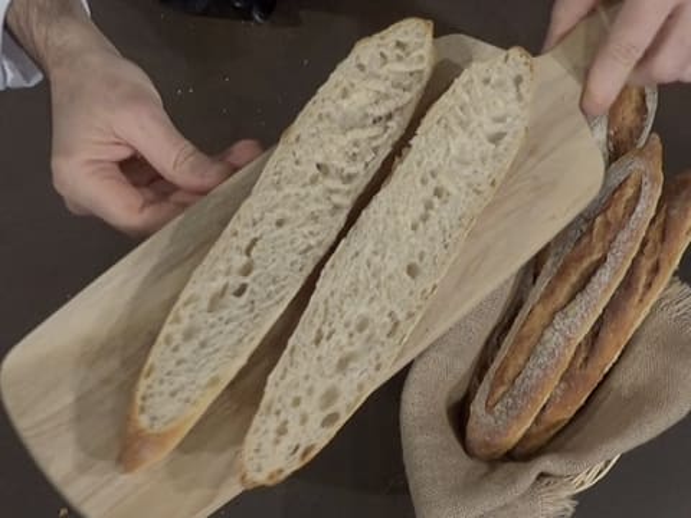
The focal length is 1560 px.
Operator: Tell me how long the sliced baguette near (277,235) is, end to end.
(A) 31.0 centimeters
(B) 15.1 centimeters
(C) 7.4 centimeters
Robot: A
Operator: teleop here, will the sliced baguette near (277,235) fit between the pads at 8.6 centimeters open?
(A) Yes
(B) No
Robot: A
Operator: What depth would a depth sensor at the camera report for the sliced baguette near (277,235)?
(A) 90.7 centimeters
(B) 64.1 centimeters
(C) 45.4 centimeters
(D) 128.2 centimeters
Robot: A
